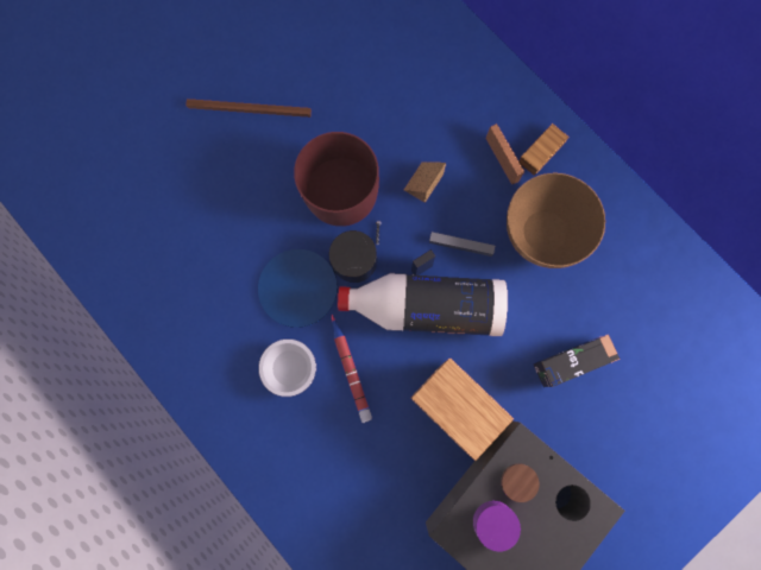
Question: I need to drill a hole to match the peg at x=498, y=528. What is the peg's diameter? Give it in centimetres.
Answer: 5

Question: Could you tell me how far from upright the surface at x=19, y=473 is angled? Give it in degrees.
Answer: 0

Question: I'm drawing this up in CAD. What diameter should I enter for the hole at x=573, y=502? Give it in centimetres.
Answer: 4

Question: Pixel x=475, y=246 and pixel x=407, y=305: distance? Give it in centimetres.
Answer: 13

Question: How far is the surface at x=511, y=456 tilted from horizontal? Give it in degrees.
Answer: 1

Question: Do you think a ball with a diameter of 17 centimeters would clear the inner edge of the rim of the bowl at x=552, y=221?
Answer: No

